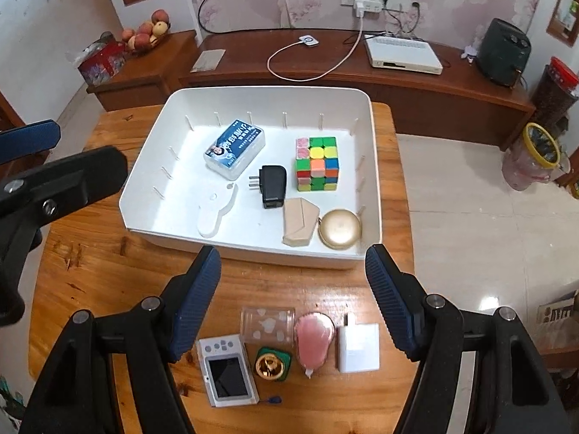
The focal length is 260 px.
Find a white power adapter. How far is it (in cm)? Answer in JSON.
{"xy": [357, 340], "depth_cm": 23.7}
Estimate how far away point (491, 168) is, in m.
1.093
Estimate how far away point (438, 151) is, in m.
1.164
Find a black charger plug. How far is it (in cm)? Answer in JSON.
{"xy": [272, 178], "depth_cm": 35.1}
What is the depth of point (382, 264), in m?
0.094
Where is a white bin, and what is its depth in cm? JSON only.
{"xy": [158, 205], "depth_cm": 35.3}
